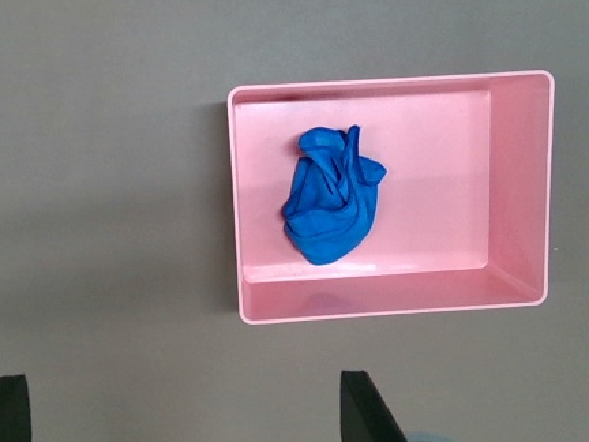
What's the camera's distance to the wad? In centimeters, please.
=> 58.2cm.
Please report the left/right offset of the wad from the gripper. In centimeters, please.
=> Right 13.8cm.
